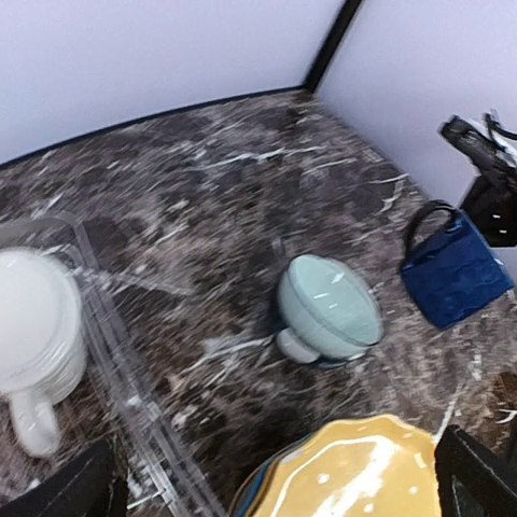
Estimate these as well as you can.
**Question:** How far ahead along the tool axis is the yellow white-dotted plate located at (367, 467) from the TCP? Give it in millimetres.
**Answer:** 106 millimetres.

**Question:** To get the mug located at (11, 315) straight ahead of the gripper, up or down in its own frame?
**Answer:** Down.

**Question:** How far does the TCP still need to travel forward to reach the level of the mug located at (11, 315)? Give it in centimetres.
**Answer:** 9.8 centimetres.

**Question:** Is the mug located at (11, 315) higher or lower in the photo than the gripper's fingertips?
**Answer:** Higher.

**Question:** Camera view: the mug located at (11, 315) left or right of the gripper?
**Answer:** Left.

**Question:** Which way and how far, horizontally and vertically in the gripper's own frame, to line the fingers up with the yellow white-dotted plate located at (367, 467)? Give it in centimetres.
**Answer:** Right by 7.2 centimetres and down by 17.0 centimetres.

